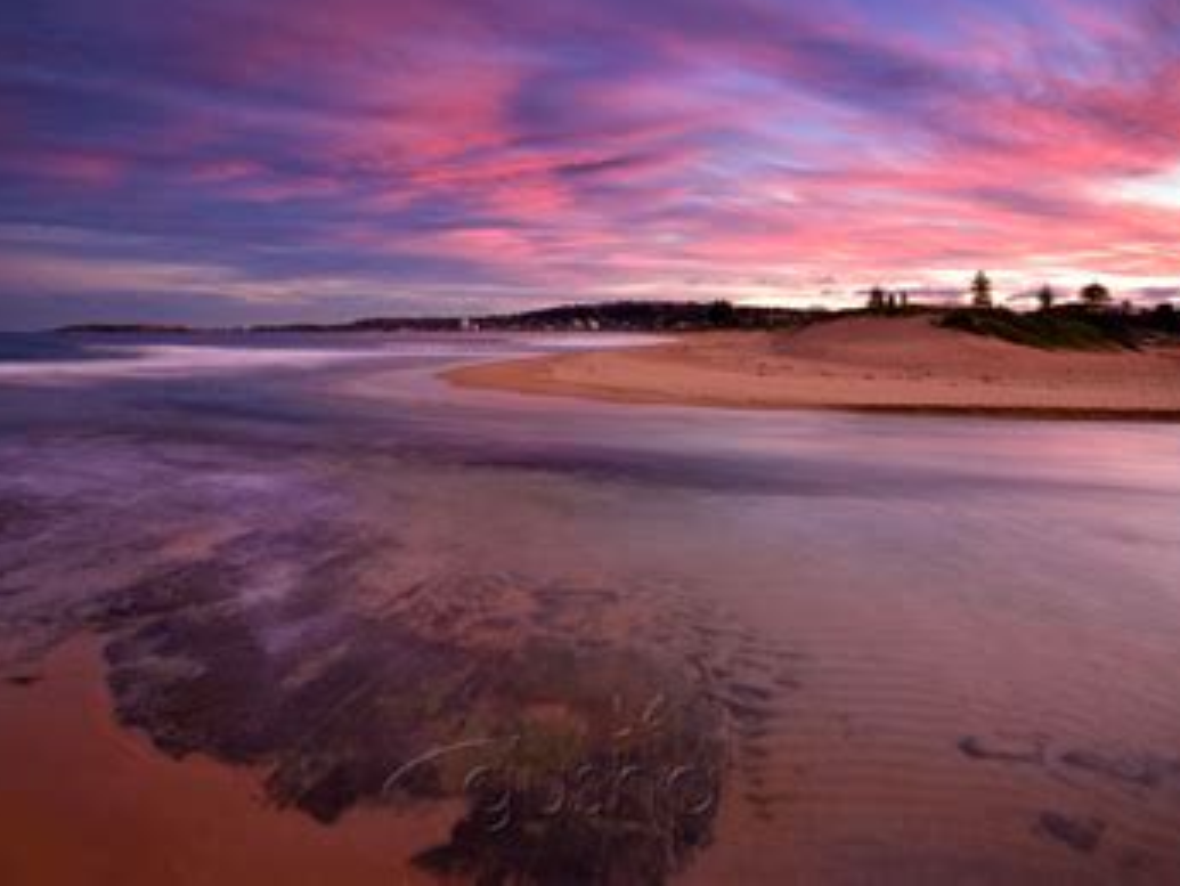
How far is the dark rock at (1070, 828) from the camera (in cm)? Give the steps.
Opposite edges: (1036, 824), (1102, 836)
Actual size: about 24.1 cm
Size in the image = sqrt((1102 - 1036)^2 + (836 - 824)^2) = 67 px
Focal length: about 710 px
Depth = focal length * actual size / size in the image = 710 * 24.1 / 67 = 255.4 cm
